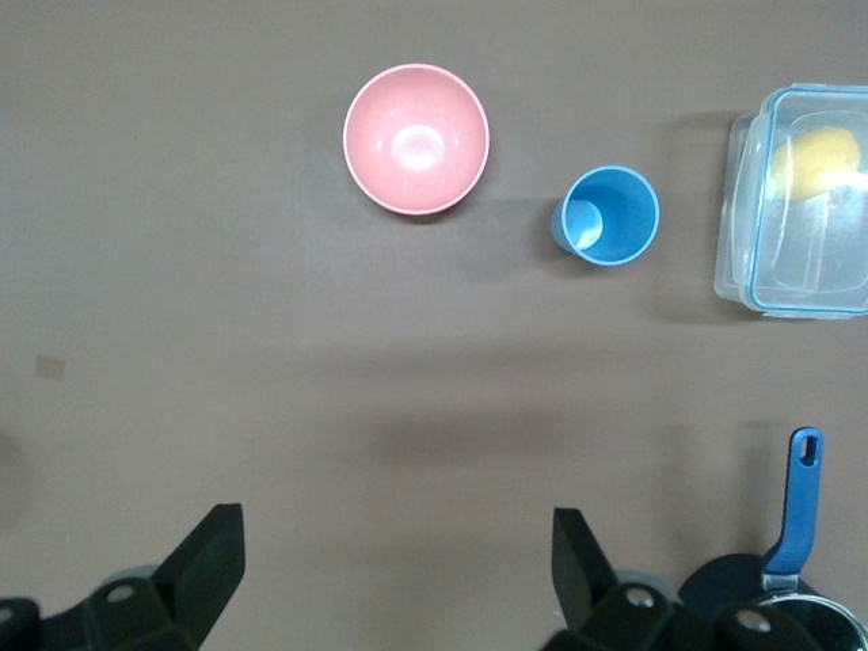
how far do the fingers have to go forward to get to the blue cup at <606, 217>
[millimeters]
386
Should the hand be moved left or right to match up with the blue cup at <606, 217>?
right
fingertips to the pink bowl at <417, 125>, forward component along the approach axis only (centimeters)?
38.3
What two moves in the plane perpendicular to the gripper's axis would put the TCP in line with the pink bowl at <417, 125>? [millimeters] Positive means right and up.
-6, 217
